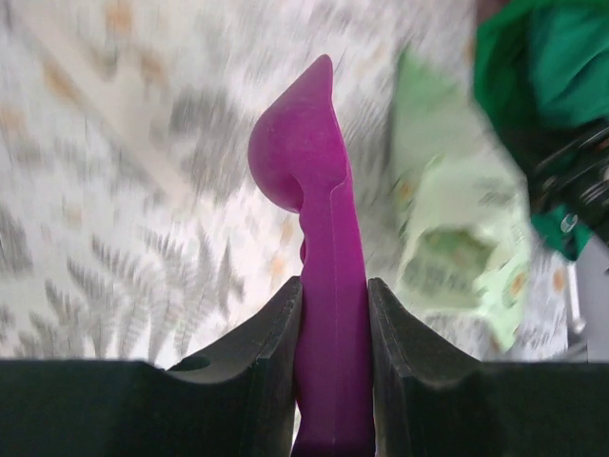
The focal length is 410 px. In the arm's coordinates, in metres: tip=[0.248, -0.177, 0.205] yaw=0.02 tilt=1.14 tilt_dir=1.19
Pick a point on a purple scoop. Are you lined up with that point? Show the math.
Purple scoop: at (297, 148)
Spot straight below the gripper: (166, 282)
Offset right in the image ≈ -0.005 m (measured in the arm's xy plane; from this camera angle, the point appears right of the landing spot)
Offset up in the image ≈ 0.055 m
Image right, in the arm's axes = (cos(yaw), sin(yaw)) = (cos(0.02), sin(0.02)) = (1.000, 0.020)
Image up, in the arm's axes = (-sin(yaw), cos(yaw)) = (-0.020, 1.000)
Move = offset right × image right + offset up × image up = -0.005 × (1.000, 0.020) + 0.055 × (-0.020, 1.000) = (-0.006, 0.055) m
New position = tip + move = (0.248, -0.177) + (-0.006, 0.055) = (0.242, -0.122) m
Length of the move = √((-0.006)² + 0.055²) = 0.055 m
Lined up (within 0.02 m)? 0.055 ≥ 0.02, so no
